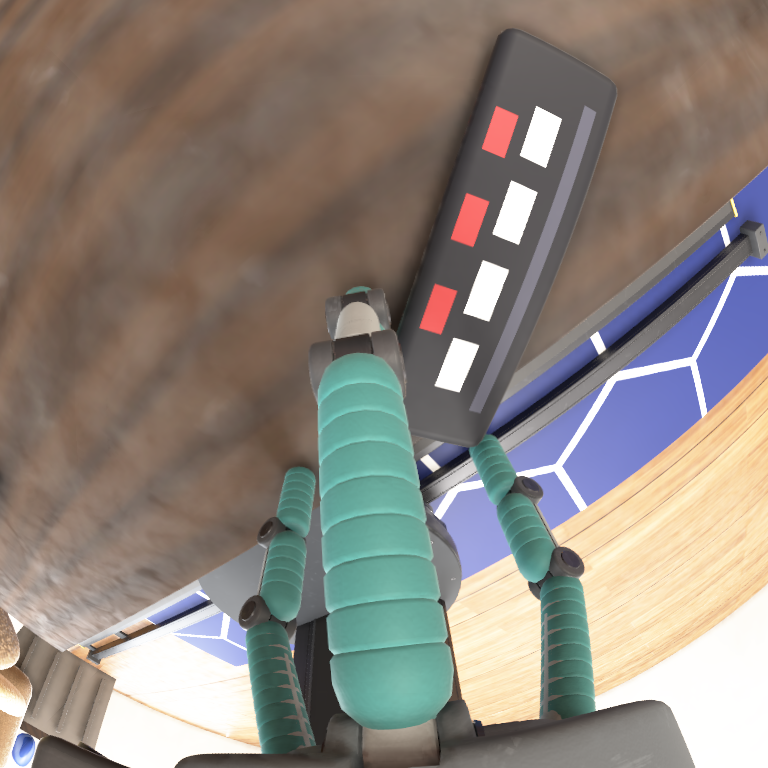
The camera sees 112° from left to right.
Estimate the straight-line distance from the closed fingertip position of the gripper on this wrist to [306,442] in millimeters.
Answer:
41

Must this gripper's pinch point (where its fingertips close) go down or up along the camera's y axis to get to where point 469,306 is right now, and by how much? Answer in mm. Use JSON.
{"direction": "up", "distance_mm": 49}

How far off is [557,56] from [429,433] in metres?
0.17

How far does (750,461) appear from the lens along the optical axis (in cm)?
86.8

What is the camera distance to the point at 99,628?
292 millimetres

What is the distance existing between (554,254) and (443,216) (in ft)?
0.15

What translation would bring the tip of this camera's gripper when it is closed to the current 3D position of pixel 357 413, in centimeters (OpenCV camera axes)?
(-0.4, -1.5, -11.3)

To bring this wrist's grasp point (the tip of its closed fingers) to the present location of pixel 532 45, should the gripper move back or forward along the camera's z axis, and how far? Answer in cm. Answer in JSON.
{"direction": "back", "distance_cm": 7.5}

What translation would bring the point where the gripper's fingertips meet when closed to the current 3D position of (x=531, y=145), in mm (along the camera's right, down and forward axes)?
(54, -107, -56)

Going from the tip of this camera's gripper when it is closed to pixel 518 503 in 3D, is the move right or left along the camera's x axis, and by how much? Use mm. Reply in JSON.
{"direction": "right", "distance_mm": 54}

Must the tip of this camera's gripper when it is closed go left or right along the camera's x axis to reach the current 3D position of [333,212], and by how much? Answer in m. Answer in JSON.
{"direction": "left", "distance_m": 0.020}

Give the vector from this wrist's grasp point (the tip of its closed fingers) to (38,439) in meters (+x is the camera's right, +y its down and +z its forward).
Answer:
(-0.220, 0.016, 0.006)

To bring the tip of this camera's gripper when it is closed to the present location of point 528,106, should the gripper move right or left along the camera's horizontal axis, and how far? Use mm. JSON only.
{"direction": "right", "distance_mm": 53}

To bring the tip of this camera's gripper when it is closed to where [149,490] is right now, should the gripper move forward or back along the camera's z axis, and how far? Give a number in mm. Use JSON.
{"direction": "forward", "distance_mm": 24}

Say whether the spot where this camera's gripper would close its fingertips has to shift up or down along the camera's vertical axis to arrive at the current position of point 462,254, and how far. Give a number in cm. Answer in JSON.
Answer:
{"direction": "up", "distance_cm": 6.7}

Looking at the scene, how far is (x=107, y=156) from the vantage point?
120 millimetres

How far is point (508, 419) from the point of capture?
27.85 inches

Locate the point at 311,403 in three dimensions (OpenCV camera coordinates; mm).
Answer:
(-33, 9, 178)

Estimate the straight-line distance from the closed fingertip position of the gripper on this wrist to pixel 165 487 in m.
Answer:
0.14

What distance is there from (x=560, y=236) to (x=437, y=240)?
4.9cm
